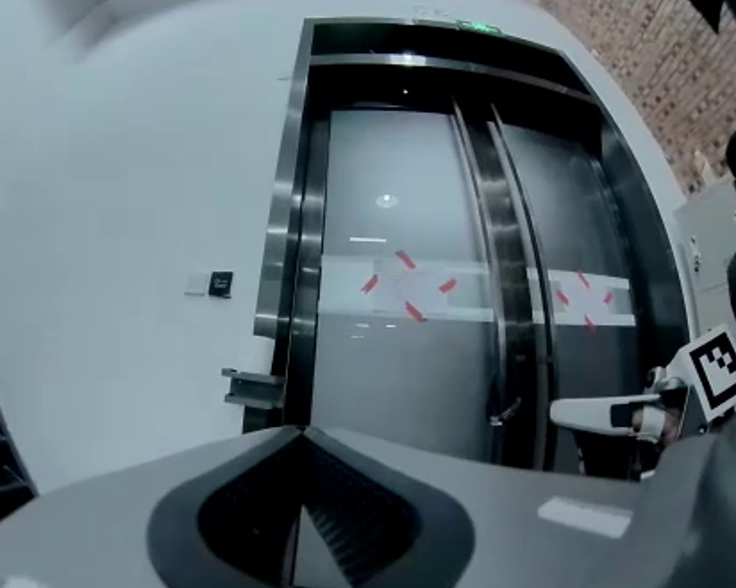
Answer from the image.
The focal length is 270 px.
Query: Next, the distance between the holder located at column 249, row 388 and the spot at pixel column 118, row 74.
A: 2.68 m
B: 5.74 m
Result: A
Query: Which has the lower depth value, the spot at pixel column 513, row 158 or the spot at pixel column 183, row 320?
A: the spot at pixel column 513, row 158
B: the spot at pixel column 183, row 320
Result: B
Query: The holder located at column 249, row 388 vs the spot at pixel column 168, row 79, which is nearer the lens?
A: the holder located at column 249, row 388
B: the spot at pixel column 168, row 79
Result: A
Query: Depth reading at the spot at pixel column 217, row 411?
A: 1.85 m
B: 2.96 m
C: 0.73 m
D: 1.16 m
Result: C
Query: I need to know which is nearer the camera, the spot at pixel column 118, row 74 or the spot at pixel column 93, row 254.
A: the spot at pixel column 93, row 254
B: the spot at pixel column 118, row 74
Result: A
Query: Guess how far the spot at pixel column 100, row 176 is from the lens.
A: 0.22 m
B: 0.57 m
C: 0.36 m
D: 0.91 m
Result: D
